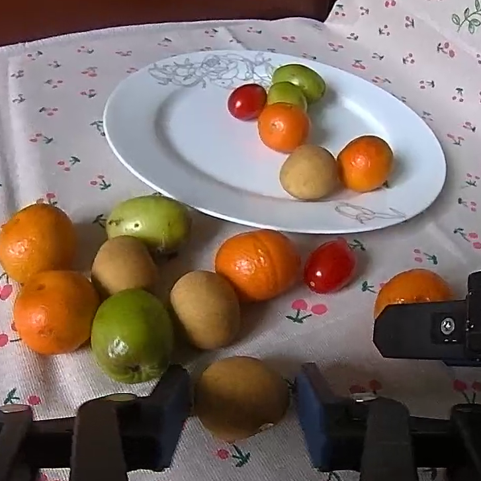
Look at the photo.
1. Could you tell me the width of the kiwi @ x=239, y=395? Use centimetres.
2.8 cm.
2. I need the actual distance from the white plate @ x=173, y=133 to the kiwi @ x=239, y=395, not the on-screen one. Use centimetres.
18.1 cm.
